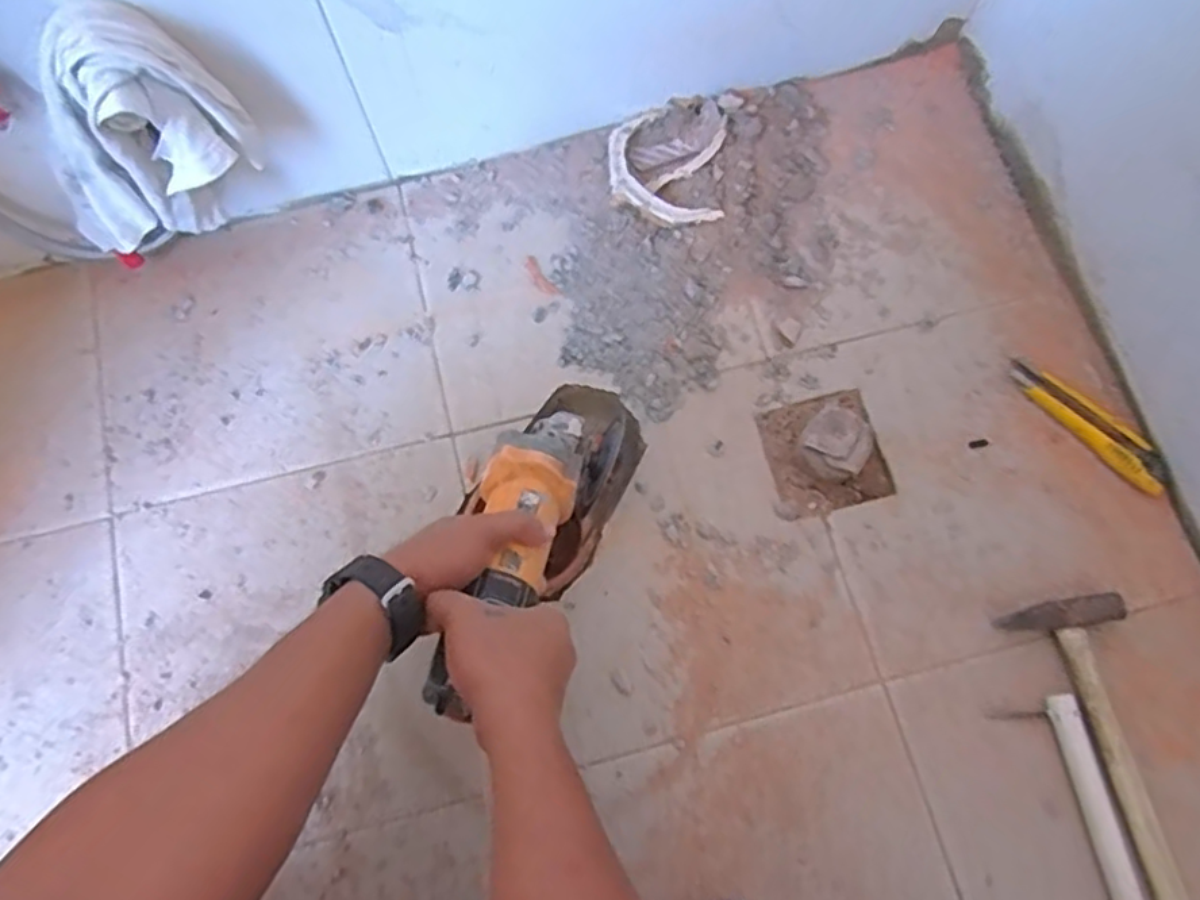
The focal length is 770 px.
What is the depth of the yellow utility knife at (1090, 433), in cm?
68.1
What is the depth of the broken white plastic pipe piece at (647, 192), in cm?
73.8
